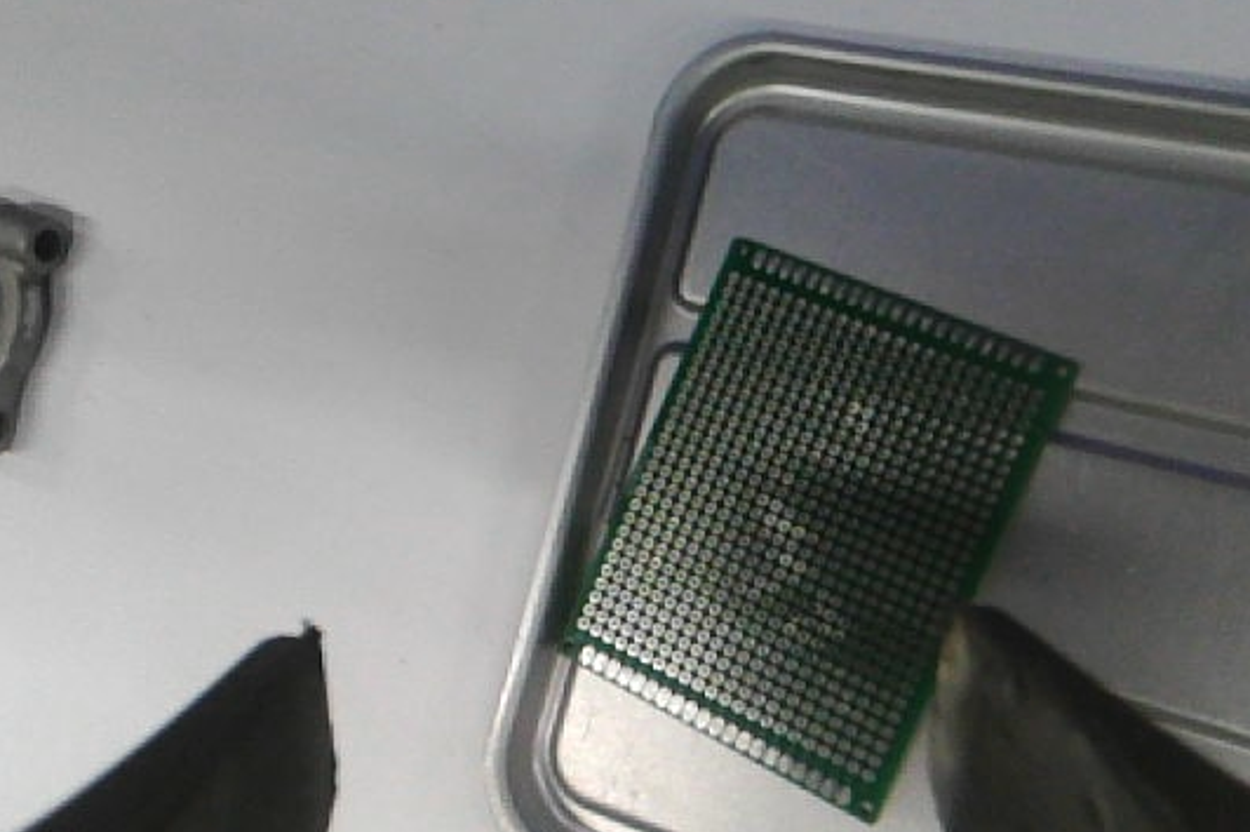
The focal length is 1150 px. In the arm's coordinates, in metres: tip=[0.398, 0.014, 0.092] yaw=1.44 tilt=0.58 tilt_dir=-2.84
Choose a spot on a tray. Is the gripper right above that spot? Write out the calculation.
Tray: at (1166, 236)
Spot straight below the gripper: (766, 653)
Error right in the picture ≈ 0.067 m
Error up in the picture ≈ 0.065 m
Picture right, in the arm's axes = (cos(yaw), sin(yaw)) = (cos(1.44), sin(1.44)) = (0.130, 0.991)
Picture up, in the arm's axes = (-sin(yaw), cos(yaw)) = (-0.991, 0.130)
Move = error right × picture right + error up × picture up = 0.067 × (0.130, 0.991) + 0.065 × (-0.991, 0.130) = (-0.056, 0.075) m
New position = tip + move = (0.398, 0.014) + (-0.056, 0.075) = (0.342, 0.089) m
Distance to move = √((-0.056)² + 0.075²) = 0.094 m
Lined up (within 0.02 m)? 0.094 ≥ 0.02, so no
